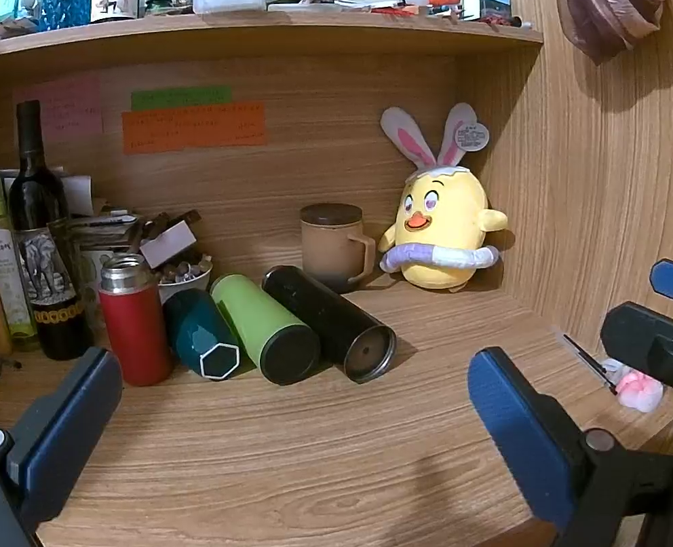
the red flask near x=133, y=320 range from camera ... 14.1in.
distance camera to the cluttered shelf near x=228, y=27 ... 12.8in.
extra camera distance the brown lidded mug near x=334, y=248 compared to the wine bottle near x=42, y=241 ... 8.6in.
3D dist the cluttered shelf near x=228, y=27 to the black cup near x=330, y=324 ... 12.0in.
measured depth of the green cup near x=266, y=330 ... 15.5in.
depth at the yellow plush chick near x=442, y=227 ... 21.7in.
